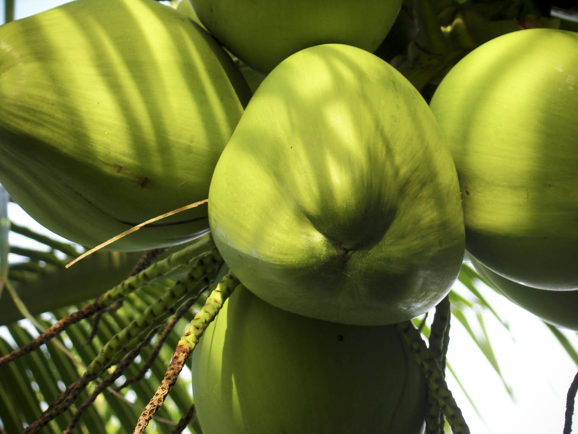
**Question:** 30 centimeters wide hole, the young coconut at column 338, row 192 pass or not
**Answer:** Yes.

**Question:** Judging by the image, how wide do you think the bumpy stalk at column 156, row 310 is?
**Answer:** 1.1 centimeters.

**Question:** How far would I have to move to get from the young coconut at column 338, row 192 to the bumpy stalk at column 156, row 310 in a straight line?
**Answer:** 18.4 centimeters.

